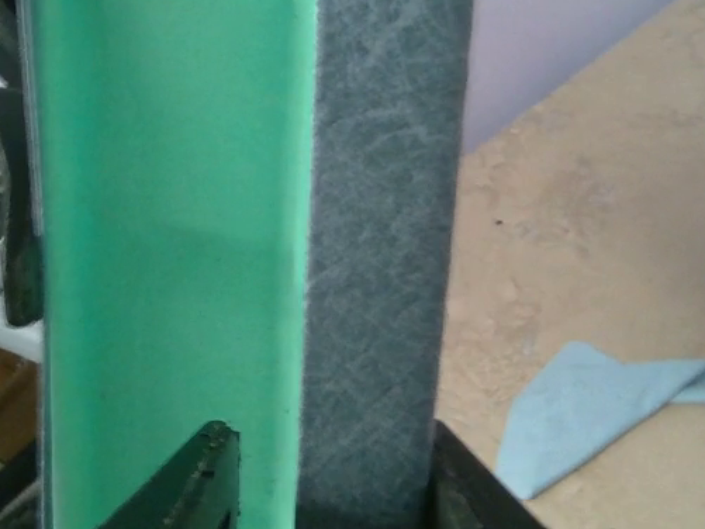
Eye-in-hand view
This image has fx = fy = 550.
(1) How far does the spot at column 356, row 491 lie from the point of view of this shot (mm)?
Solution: 77
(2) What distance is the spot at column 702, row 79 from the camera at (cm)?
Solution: 54.5
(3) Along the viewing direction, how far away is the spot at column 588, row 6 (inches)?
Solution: 27.2
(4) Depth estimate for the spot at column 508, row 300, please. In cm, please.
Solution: 50.6
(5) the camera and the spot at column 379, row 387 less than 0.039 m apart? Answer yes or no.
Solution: No.
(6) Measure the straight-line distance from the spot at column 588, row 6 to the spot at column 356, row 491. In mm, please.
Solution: 767
